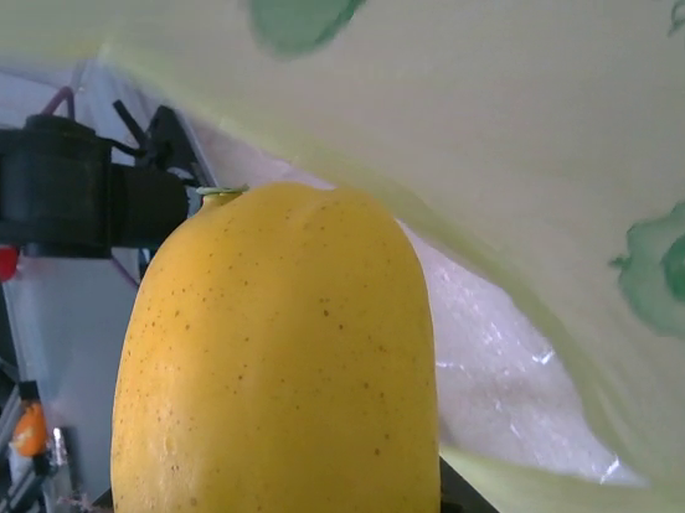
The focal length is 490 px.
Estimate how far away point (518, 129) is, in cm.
20.9
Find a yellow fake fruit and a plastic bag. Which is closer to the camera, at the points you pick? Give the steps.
Yellow fake fruit: pixel (276, 471), depth ≈ 6.1 cm
Plastic bag: pixel (519, 129), depth ≈ 20.8 cm
Comparison: 6.1 < 20.8
Closer to the camera: yellow fake fruit
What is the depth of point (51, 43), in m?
0.556
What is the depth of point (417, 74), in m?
0.244
